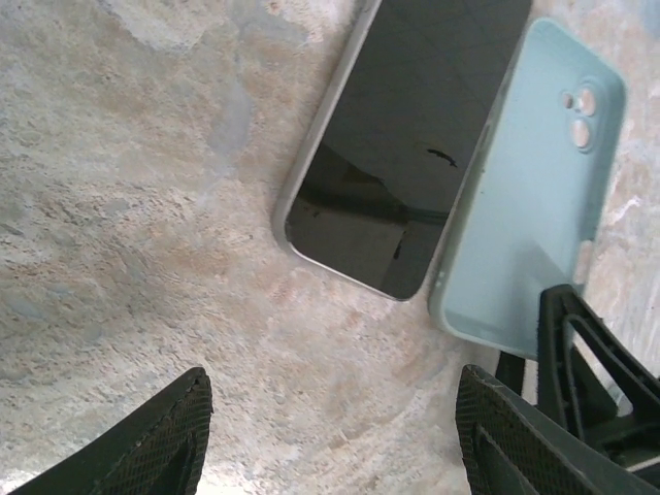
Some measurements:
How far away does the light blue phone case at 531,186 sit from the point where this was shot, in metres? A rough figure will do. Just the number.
0.20
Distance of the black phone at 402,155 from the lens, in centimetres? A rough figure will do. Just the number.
14
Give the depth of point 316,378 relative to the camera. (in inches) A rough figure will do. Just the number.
6
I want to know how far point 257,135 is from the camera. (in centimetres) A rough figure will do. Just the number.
12
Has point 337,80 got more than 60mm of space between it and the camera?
yes
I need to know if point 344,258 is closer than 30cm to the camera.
yes
